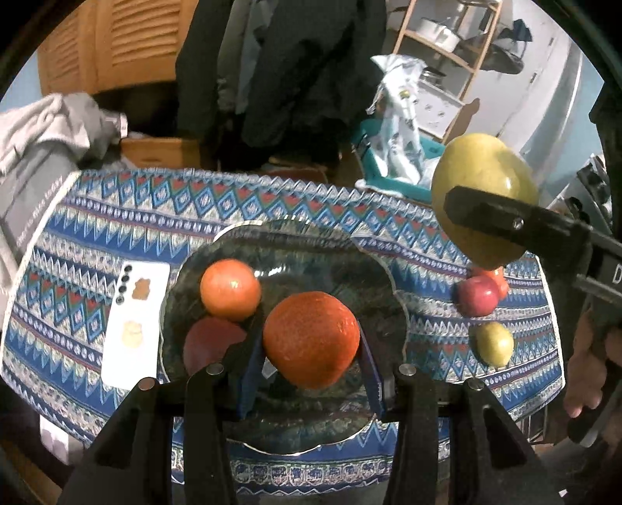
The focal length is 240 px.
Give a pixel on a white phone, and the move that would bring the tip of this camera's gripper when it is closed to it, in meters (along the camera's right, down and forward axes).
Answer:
[134, 324], offset (-0.197, 0.036, 0.079)

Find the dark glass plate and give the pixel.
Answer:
(311, 249)

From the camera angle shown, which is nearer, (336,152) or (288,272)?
(288,272)

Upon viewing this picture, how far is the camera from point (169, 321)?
22.5 centimetres

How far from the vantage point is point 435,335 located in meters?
0.284

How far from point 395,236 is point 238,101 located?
0.423m

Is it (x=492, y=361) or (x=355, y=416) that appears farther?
(x=492, y=361)

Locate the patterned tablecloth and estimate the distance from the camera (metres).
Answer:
(116, 202), 0.270 metres

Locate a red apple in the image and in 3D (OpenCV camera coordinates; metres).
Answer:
[477, 297], at (0.246, 0.052, 0.284)

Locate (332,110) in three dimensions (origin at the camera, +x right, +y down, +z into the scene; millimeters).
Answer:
(57, -370, 497)

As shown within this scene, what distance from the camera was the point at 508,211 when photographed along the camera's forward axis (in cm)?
6.8

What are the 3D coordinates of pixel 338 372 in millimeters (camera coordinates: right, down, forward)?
(12, 46, 92)

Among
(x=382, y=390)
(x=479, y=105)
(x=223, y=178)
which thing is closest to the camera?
(x=382, y=390)

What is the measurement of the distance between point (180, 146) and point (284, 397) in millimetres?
730

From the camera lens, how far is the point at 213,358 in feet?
0.551

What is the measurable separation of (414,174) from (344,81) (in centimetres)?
29.2

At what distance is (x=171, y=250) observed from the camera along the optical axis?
0.276 metres

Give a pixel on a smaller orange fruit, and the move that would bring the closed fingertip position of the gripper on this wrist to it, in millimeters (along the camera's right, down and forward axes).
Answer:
(230, 289), offset (-75, -8, 89)

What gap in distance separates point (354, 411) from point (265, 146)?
1.710 feet

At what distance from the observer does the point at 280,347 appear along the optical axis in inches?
3.61

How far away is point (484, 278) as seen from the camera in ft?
0.990

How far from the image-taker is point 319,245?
0.917 feet

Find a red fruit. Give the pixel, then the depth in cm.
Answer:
(212, 342), 17.6 cm
